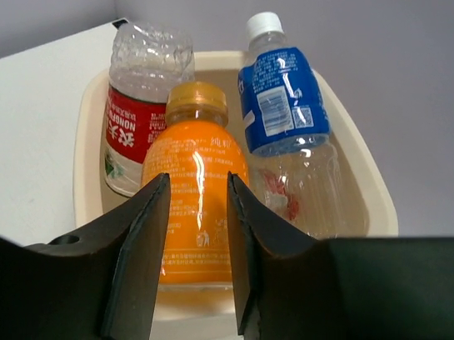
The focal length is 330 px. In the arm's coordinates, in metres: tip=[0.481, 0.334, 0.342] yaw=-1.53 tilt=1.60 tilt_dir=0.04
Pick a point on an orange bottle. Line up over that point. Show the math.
Orange bottle: pixel (196, 191)
Where the gripper would land: (196, 190)
Offset right in the image ≈ 0.000 m
Offset up in the image ≈ 0.000 m
Image right, in the arm's axes = (cos(yaw), sin(yaw)) = (cos(-1.53), sin(-1.53)) = (0.041, -0.999)
Image up, in the arm's axes = (-sin(yaw), cos(yaw)) = (0.999, 0.041)
Move = offset right × image right + offset up × image up = 0.000 × (0.041, -0.999) + 0.000 × (0.999, 0.041) = (0.000, 0.000) m
Goal = tip + move = (0.481, 0.334) + (0.000, 0.000) = (0.481, 0.334) m
Distance to move = √(0.000² + 0.000²) = 0.000 m
Lined up already (within 0.02 m)? 0.000 < 0.02, so yes
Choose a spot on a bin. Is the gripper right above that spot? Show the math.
Bin: pixel (85, 157)
Where the gripper would land: (196, 190)
Offset right in the image ≈ -0.068 m
Offset up in the image ≈ 0.044 m
Image right, in the arm's axes = (cos(yaw), sin(yaw)) = (cos(-1.53), sin(-1.53)) = (0.041, -0.999)
Image up, in the arm's axes = (-sin(yaw), cos(yaw)) = (0.999, 0.041)
Move = offset right × image right + offset up × image up = -0.068 × (0.041, -0.999) + 0.044 × (0.999, 0.041) = (0.041, 0.070) m
Goal = tip + move = (0.481, 0.334) + (0.041, 0.070) = (0.522, 0.404) m
Distance to move = √(0.041² + 0.070²) = 0.081 m
Lined up (within 0.02 m)? 0.081 ≥ 0.02, so no
